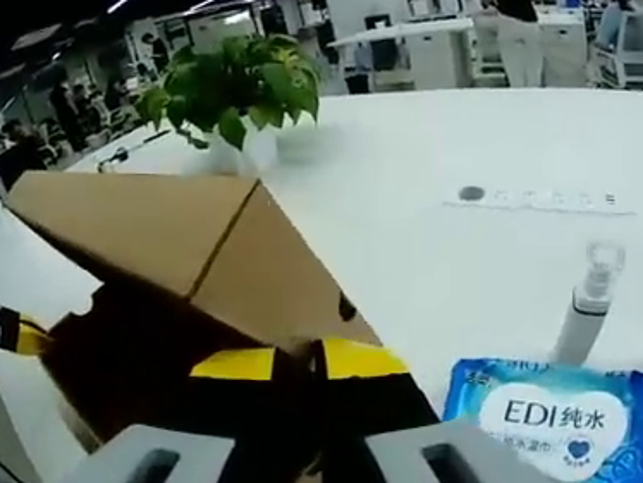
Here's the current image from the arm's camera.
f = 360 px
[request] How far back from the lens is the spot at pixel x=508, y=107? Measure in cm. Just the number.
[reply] 72.2
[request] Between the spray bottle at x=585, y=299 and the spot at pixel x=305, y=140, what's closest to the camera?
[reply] spray bottle at x=585, y=299
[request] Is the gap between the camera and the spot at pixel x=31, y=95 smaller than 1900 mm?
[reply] Nope.
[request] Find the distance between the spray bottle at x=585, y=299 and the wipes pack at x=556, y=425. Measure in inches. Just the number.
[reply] 3.3
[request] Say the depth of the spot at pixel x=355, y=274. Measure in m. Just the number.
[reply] 0.414
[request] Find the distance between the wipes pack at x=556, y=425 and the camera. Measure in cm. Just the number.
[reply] 17.8
